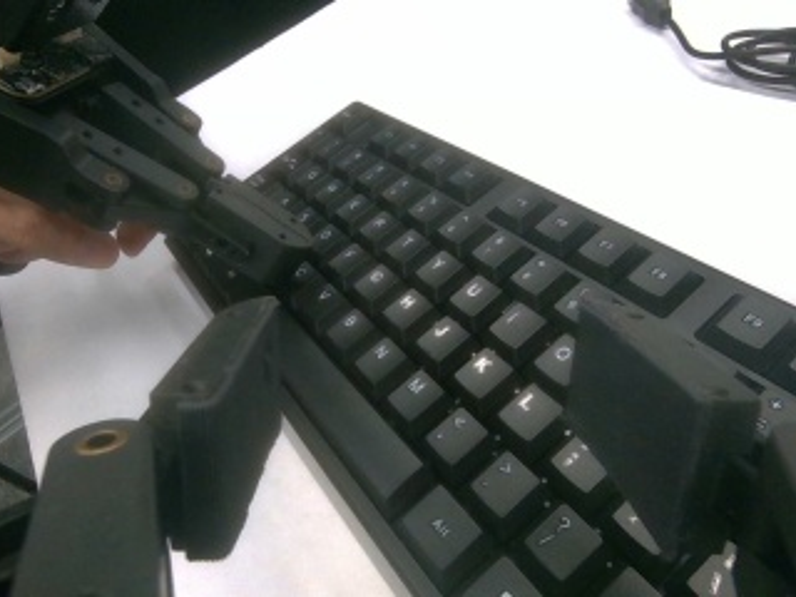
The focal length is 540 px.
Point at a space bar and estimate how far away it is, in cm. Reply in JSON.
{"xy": [386, 468], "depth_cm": 15.3}
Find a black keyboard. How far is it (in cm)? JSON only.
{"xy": [453, 269], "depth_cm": 19.1}
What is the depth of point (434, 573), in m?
0.134
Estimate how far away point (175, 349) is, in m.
0.239
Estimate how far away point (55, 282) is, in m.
0.302
